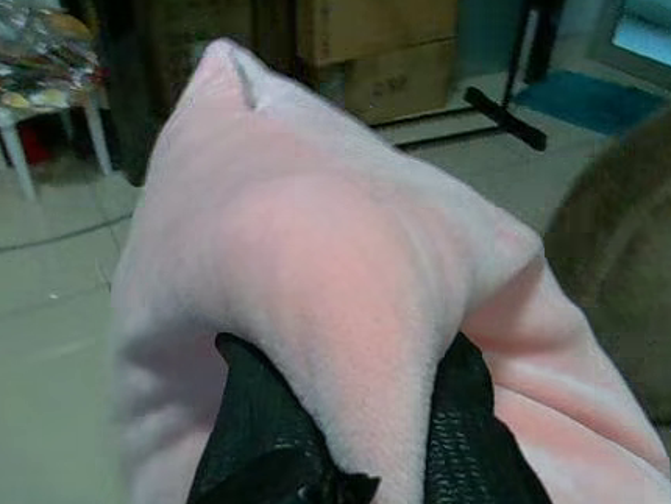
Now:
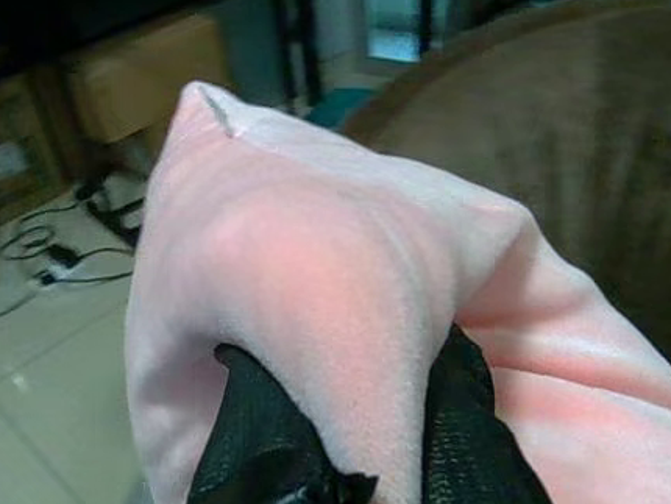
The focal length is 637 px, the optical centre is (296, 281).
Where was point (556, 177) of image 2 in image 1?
out of view
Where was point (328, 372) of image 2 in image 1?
moved
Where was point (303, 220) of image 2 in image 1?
moved
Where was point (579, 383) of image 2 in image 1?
moved
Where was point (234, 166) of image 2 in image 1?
moved
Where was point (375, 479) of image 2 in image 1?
moved
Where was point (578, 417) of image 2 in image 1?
moved
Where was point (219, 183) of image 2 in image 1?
moved
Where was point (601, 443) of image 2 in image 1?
moved
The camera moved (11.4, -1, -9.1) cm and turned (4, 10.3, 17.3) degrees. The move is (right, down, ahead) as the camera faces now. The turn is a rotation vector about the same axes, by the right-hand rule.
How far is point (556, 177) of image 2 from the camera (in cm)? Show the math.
Match in image 1: out of view, so can't triangulate
Depth by eye ≈ 63.8 cm
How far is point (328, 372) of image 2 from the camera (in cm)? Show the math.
Match in image 1: it moved, so can't triangulate
Depth by eye ≈ 6.1 cm
